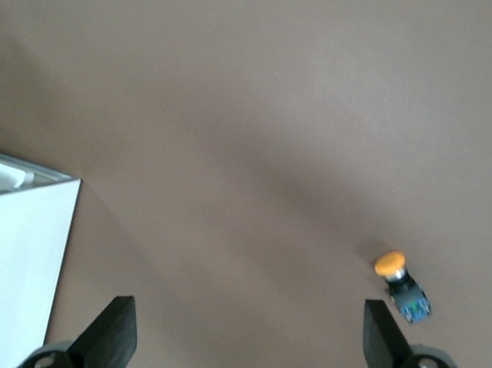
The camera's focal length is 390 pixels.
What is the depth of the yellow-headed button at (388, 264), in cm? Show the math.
Actual span ≈ 3.7 cm
Edge pixels: (376, 273), (402, 255)
Apparent span = sqrt((402 - 376)^2 + (273 - 255)^2) = 32 px
Distance = focal length * actual span / apparent span = 390 * 3.7 / 32 = 45.1 cm
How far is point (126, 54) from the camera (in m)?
0.51
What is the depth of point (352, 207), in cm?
48.7
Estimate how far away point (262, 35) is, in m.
0.48
